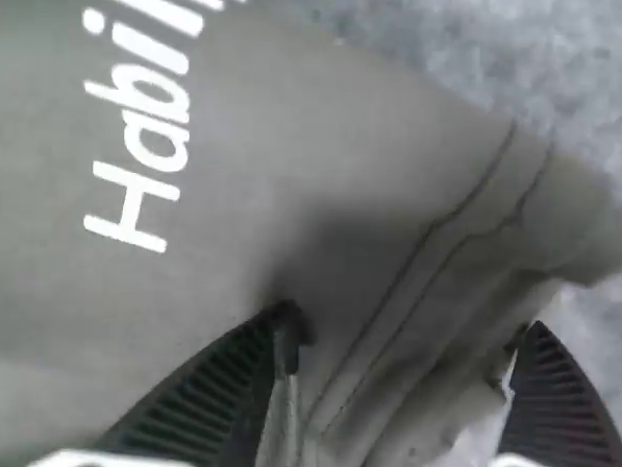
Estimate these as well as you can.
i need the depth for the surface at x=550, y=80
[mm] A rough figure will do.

Roughly 103 mm

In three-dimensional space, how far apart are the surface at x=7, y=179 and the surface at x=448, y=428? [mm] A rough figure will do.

Roughly 125 mm

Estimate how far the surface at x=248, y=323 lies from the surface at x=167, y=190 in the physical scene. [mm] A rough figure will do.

Roughly 37 mm

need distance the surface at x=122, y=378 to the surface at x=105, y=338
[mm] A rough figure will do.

Roughly 13 mm

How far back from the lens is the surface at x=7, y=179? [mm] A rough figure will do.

Roughly 108 mm

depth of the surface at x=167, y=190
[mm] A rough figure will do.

Roughly 110 mm

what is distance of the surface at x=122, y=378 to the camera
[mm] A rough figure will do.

Roughly 127 mm

